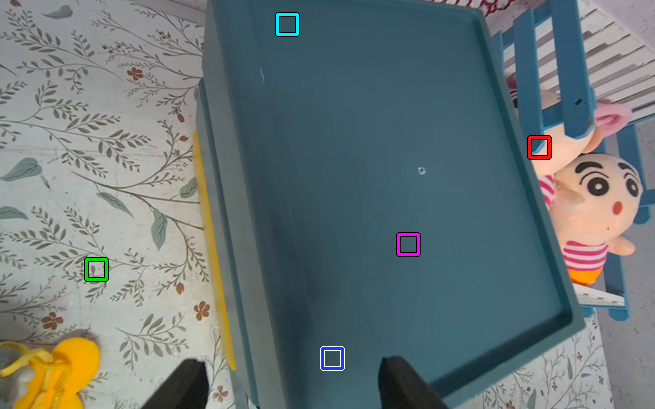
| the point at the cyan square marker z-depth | 6 inches |
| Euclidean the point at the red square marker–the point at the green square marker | 18 inches |
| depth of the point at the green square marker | 10 inches |
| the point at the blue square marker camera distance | 5 inches |
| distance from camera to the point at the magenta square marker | 6 inches |
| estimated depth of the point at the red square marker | 13 inches |
